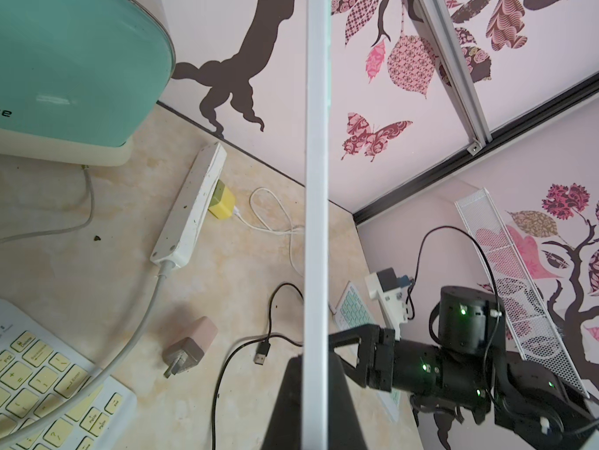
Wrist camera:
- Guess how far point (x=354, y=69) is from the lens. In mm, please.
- Point (x=354, y=69) lies at roughly 561 mm from the camera.
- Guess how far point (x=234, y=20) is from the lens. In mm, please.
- Point (x=234, y=20) lies at roughly 443 mm from the camera.
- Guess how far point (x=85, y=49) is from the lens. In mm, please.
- Point (x=85, y=49) lies at roughly 235 mm from the camera.
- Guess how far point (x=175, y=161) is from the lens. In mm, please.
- Point (x=175, y=161) lies at roughly 462 mm from the camera.
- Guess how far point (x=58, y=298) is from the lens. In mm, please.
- Point (x=58, y=298) lies at roughly 283 mm from the camera.
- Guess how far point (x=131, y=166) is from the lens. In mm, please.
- Point (x=131, y=166) lies at roughly 398 mm from the camera.
